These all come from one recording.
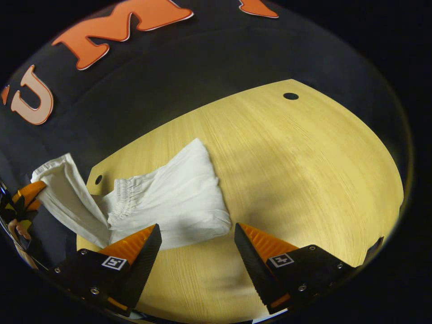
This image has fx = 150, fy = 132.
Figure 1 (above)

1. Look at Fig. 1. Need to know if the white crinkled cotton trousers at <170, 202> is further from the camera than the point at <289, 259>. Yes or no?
Yes.
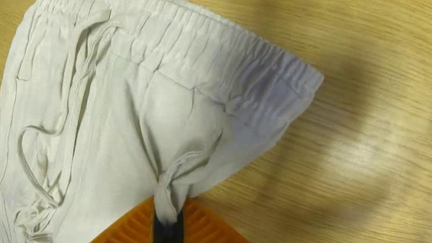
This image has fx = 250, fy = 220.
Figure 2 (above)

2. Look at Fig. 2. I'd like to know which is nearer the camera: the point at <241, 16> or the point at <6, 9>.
point at <241, 16>
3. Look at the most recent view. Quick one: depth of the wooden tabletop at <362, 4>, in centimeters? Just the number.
11.0
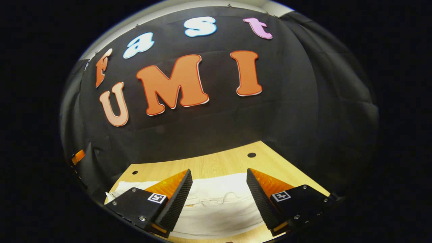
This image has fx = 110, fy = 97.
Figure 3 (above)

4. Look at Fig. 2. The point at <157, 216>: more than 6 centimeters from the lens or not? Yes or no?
Yes.
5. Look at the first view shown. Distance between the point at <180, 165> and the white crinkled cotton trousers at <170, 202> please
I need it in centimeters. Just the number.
10.2
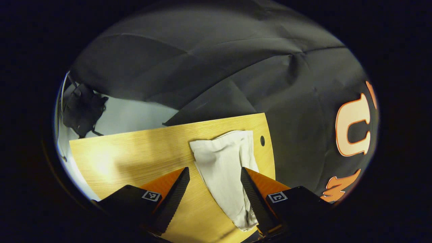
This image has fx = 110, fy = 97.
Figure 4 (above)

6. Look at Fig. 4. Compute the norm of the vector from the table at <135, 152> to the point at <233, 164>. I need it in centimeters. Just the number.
30.4
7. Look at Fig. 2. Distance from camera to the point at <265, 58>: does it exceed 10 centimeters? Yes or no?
Yes.
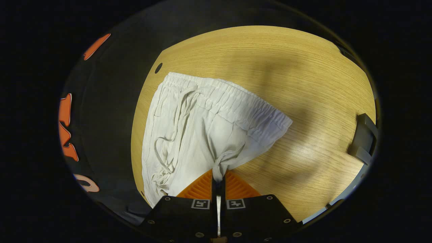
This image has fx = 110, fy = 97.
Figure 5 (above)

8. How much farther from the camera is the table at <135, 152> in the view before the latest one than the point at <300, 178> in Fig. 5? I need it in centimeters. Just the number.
8.7
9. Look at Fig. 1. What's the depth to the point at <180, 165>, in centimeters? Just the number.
31.4
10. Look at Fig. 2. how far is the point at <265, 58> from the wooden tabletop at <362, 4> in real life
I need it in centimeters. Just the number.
7.4
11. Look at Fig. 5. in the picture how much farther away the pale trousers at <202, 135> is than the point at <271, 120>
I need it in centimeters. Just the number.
4.0
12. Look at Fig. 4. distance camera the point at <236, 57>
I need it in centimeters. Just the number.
35.3
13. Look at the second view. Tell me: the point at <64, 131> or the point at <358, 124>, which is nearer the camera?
point at <358, 124>
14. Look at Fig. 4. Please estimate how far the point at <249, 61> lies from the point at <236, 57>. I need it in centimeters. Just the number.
6.1
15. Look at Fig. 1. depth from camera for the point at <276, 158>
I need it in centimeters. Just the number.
29.2
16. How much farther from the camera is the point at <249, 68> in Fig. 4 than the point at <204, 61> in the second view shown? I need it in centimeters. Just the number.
27.4
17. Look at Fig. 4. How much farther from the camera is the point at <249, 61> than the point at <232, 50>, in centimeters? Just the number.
5.8
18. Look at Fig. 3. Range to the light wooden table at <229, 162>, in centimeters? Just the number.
60.7
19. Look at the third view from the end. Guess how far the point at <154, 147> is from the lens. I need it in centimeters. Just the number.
64.8
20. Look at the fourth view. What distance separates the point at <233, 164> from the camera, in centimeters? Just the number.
34.7
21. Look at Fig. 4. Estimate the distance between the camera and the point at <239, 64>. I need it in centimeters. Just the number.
38.9
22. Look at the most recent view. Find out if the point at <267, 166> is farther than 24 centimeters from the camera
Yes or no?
No.
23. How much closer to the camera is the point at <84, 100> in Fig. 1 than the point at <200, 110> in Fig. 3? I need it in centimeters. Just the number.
30.0
